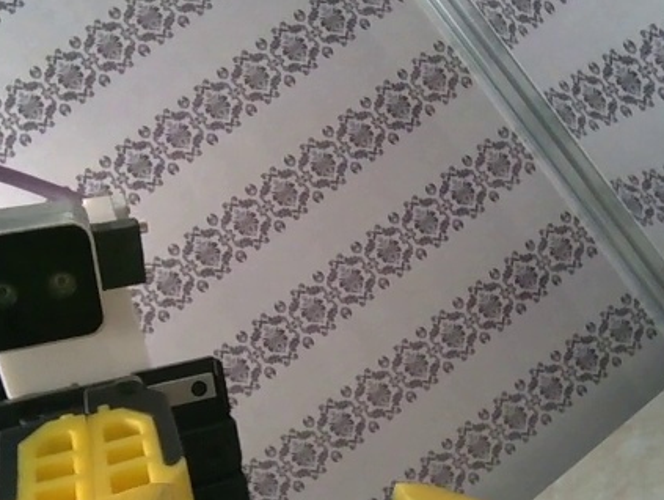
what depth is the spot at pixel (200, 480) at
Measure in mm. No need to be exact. 217
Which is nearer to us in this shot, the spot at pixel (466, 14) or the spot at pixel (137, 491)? spot at pixel (137, 491)
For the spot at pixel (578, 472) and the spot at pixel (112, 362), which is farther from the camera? spot at pixel (578, 472)
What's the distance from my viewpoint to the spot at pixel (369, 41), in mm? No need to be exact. 788
